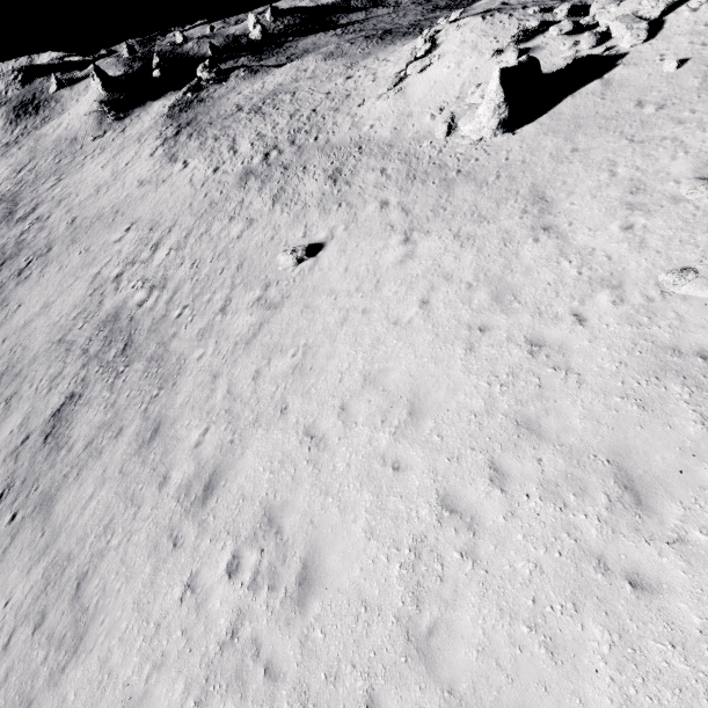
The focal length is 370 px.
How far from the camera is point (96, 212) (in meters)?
30.1

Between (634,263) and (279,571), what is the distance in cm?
1039

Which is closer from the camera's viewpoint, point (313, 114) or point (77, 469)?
point (77, 469)

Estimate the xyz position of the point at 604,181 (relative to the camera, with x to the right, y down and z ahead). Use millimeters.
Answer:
(7463, -5137, 10966)

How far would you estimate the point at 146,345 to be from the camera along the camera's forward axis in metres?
17.3

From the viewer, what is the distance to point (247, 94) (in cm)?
4098

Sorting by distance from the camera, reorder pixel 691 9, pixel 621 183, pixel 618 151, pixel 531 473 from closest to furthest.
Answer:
1. pixel 531 473
2. pixel 621 183
3. pixel 618 151
4. pixel 691 9

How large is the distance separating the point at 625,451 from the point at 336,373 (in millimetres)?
7004

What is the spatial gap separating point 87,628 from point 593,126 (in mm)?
21236

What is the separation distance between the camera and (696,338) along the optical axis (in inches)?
265

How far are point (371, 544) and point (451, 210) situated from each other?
1187cm

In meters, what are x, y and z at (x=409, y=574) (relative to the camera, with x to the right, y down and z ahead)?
(0.97, 3.83, 6.41)

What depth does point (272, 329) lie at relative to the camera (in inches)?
549

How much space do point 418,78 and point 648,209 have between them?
18596 mm

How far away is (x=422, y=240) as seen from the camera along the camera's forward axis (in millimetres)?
13526

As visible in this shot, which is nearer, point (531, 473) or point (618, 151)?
point (531, 473)

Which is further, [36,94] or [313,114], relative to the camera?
[36,94]

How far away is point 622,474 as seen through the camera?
19.2 ft

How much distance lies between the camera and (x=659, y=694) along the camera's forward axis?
4.24m

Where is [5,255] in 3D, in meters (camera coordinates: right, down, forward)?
(-27.74, -7.82, 29.97)

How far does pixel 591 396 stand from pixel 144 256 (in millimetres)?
24892

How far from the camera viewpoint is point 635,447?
19.7 ft

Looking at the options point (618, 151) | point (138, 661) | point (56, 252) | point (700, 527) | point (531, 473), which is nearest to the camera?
point (700, 527)
